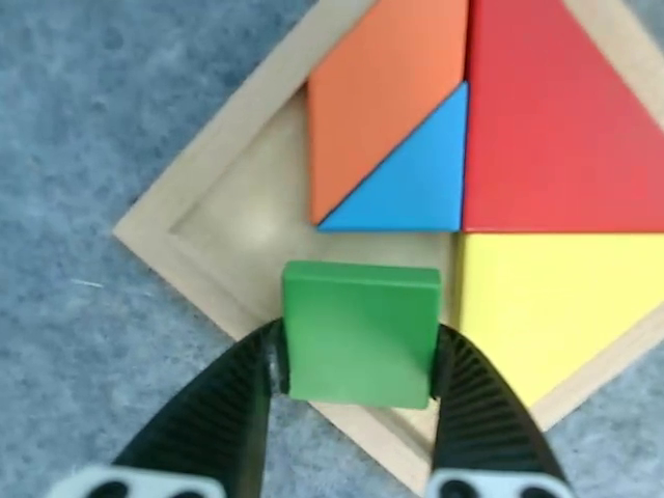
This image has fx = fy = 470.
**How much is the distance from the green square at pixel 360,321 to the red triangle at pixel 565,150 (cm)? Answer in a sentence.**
The vector from the green square at pixel 360,321 to the red triangle at pixel 565,150 has a length of 6.2 cm.

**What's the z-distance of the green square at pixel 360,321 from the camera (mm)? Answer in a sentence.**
The green square at pixel 360,321 sits 108 mm from the camera.

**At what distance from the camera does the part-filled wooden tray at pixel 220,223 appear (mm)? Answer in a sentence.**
The estimated depth of the part-filled wooden tray at pixel 220,223 from the camera is 120 mm.

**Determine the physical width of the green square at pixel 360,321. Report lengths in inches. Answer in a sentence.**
The green square at pixel 360,321 measures 1.4 in across.

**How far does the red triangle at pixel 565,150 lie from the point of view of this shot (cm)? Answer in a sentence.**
The red triangle at pixel 565,150 has a depth from the camera of 10.9 cm.

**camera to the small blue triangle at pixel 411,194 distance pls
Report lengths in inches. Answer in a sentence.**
From the lens, the small blue triangle at pixel 411,194 is about 4.4 in away.

